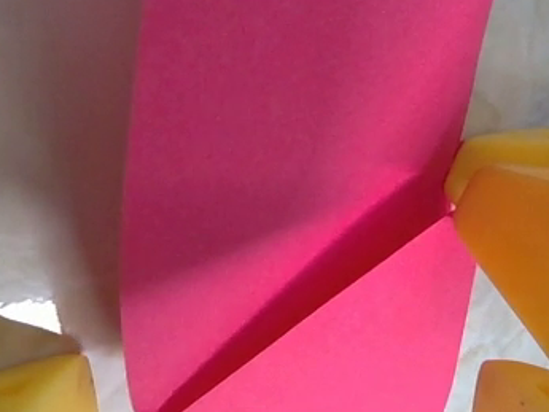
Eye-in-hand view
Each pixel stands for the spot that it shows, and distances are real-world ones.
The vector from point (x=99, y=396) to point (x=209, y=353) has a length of 0.018 m.
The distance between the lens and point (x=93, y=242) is 0.089 m.
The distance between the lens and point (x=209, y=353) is 0.106 m.
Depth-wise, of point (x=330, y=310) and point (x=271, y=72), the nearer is point (x=271, y=72).
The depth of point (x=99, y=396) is 0.101 m.
